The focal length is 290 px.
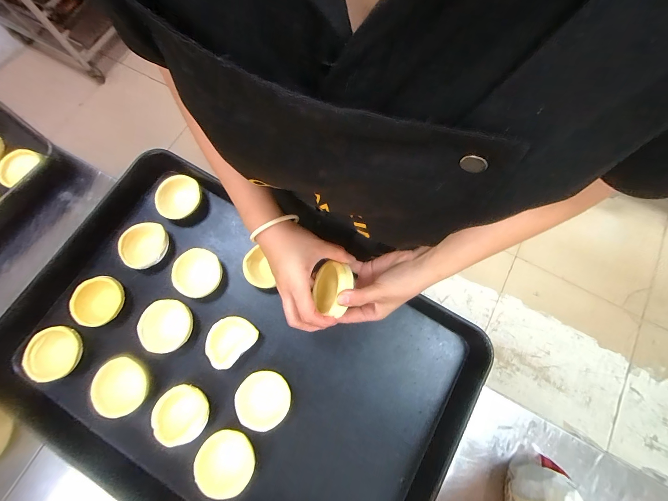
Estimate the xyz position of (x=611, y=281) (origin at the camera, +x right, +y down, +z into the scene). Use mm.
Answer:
(1268, 142, 1338)

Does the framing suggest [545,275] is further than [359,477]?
Yes

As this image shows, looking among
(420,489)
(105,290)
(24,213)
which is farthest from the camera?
(24,213)

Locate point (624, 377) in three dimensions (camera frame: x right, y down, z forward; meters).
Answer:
(1.221, 0.534, 1.230)

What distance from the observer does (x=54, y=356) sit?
1.330 feet

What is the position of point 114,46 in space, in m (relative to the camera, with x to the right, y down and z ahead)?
(-1.293, -1.200, 1.722)

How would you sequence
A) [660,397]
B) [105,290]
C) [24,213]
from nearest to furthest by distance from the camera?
[105,290]
[24,213]
[660,397]

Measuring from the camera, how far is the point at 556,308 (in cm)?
131.3

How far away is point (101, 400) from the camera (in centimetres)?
39.1

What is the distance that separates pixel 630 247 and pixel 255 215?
1.848 meters

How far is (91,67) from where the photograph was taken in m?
1.613

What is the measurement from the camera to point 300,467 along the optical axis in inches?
15.28

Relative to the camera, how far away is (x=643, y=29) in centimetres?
10.0

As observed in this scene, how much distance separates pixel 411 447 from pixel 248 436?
8.67 inches

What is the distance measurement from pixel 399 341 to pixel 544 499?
22.5 cm

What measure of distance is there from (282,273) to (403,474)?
0.317 m

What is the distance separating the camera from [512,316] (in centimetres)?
131.2

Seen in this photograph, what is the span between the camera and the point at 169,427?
1.257ft

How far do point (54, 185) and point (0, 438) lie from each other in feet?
1.227

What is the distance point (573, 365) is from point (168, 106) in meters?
2.494

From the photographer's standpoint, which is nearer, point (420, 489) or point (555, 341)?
point (420, 489)

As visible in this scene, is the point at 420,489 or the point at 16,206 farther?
the point at 16,206

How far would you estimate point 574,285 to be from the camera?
4.422 ft
